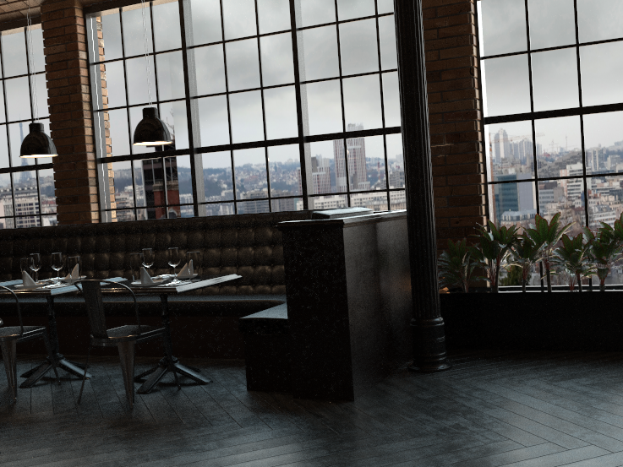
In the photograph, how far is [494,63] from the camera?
6.35 meters

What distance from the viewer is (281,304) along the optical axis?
601 centimetres

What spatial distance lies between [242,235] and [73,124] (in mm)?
2552

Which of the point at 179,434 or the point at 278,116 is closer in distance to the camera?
the point at 179,434

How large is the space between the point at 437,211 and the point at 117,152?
363 cm

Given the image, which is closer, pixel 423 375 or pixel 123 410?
pixel 123 410

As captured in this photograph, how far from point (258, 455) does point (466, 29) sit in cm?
403

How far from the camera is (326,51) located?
699cm

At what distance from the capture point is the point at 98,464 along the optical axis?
12.8ft

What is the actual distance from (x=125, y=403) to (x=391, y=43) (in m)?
3.83

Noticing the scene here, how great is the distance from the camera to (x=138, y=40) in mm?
7877

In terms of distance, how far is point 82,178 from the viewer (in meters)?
8.06

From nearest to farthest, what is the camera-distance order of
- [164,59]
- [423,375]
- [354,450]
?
[354,450], [423,375], [164,59]

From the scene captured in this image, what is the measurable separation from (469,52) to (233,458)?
3.97 meters

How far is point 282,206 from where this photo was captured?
7291 millimetres

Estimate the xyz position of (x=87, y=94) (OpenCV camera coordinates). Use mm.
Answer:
(-2388, -1489, 8079)

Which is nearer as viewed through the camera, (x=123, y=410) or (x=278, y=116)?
(x=123, y=410)

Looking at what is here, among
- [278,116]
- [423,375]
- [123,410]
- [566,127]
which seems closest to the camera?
[123,410]

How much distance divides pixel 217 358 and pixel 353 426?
95.6 inches

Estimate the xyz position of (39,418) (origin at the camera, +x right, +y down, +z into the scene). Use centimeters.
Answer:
(-174, 119, 488)

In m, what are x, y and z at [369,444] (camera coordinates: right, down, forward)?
(0.30, 1.09, 3.87)

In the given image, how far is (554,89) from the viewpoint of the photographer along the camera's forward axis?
6.15m

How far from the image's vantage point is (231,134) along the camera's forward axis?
7.47 m
